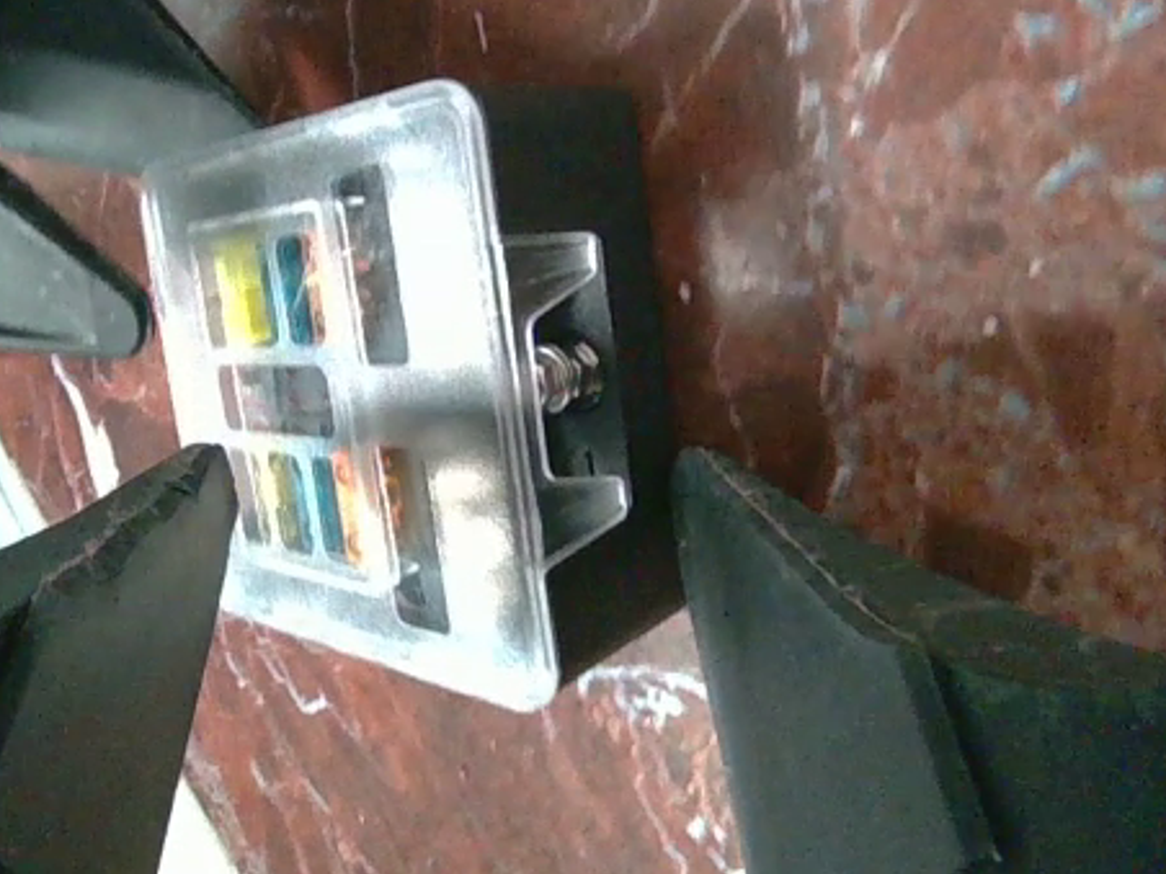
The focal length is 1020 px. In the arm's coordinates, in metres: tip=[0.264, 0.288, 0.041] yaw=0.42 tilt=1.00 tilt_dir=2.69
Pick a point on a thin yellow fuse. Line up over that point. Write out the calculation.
Thin yellow fuse: pixel (236, 261)
Where the gripper would land: (419, 463)
Error right in the image ≈ -0.031 m
Error up in the image ≈ 0.029 m
Image right, in the arm's axes = (cos(yaw), sin(yaw)) = (cos(0.42), sin(0.42)) = (0.913, 0.408)
Image up, in the arm's axes = (-sin(yaw), cos(yaw)) = (-0.408, 0.913)
Move = error right · image right + error up · image up = -0.031 · (0.913, 0.408) + 0.029 · (-0.408, 0.913) = (-0.040, 0.014) m
Goal = tip + move = (0.264, 0.288) + (-0.040, 0.014) = (0.224, 0.302) m
Length of the move = √((-0.040)² + 0.014²) = 0.042 m
Lined up before moving (within 0.02 m)? 0.042 ≥ 0.02, so no
